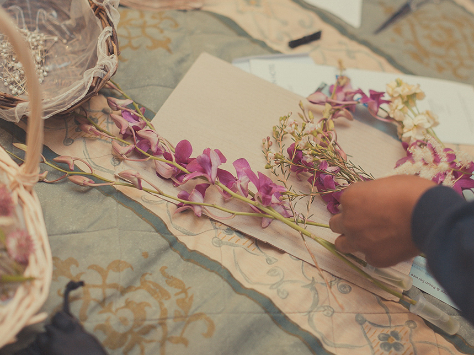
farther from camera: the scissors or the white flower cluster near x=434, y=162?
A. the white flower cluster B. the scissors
B.

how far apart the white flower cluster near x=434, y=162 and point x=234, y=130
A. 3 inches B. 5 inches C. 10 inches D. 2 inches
C.

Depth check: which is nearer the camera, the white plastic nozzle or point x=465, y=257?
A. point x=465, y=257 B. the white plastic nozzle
A.

